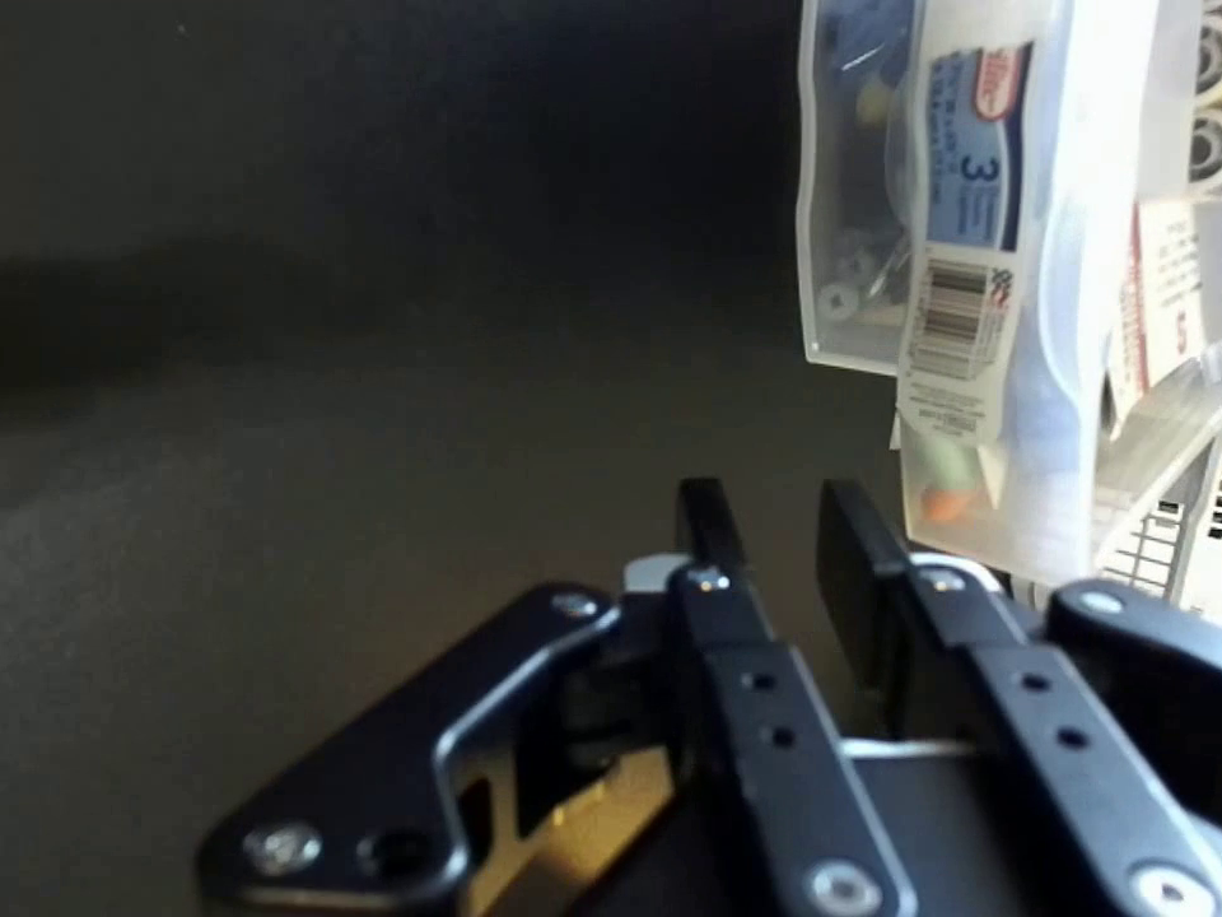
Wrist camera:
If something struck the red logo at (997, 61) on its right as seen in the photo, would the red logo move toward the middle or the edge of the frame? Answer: The middle.
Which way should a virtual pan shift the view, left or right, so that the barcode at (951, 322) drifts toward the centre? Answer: Right.
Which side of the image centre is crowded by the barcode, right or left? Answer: Right.
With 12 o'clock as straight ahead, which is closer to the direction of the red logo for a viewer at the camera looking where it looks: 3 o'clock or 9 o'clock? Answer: 3 o'clock.
